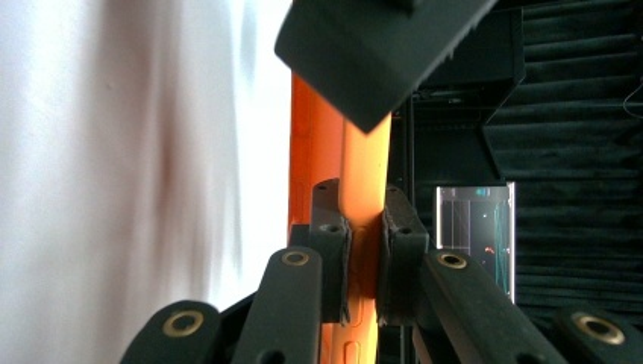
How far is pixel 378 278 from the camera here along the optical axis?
8.0 centimetres

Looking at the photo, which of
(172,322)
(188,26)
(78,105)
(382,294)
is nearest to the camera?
(172,322)

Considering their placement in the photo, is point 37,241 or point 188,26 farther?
point 188,26

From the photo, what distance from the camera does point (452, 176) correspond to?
52.54 inches

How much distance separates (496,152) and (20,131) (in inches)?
65.28

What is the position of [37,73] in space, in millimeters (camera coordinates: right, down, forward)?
(-77, -29, 89)

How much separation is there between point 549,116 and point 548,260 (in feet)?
2.036

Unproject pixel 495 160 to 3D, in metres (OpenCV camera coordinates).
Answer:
(0.706, -0.089, 1.337)

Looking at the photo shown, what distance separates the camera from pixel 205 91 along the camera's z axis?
160mm

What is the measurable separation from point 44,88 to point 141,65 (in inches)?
1.50

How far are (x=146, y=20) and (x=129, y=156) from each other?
5.4cm

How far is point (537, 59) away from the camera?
1437mm

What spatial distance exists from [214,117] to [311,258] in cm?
12.4

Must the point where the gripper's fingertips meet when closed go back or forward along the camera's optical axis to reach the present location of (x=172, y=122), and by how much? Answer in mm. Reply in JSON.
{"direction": "forward", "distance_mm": 26}

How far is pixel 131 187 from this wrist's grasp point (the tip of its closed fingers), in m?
0.077

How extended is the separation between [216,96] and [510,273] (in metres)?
1.430

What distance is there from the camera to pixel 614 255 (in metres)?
1.317

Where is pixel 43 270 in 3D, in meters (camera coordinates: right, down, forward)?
(-0.076, 0.024, 0.089)

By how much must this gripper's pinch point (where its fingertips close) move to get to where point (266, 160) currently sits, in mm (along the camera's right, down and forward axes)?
(-47, -21, 112)

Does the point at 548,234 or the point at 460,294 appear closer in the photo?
the point at 460,294

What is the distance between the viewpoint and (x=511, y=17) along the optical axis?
3.473ft

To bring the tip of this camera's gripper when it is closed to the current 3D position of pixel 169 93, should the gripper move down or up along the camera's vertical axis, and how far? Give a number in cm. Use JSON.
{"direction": "up", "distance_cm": 4.4}

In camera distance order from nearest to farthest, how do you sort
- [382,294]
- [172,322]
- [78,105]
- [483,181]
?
[172,322]
[382,294]
[78,105]
[483,181]

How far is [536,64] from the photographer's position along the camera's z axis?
142.6 cm

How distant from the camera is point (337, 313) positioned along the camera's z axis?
3.02 inches

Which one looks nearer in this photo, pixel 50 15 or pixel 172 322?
pixel 172 322

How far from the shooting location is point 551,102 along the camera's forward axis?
1416 millimetres
